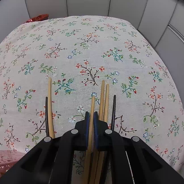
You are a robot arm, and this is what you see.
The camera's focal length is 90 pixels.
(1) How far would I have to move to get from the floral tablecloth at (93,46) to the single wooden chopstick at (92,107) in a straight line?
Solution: 5.5 inches
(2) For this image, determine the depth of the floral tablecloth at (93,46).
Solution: 7.3 inches
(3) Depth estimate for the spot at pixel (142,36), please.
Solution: 9.3 inches
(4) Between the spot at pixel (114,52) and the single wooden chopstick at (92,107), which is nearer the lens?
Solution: The single wooden chopstick at (92,107)
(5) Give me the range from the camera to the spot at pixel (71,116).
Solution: 4.8 inches
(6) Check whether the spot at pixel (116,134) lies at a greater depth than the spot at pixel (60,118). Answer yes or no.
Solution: No
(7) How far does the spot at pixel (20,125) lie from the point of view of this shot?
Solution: 4.3 inches
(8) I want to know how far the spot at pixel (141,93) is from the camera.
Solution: 5.6 inches
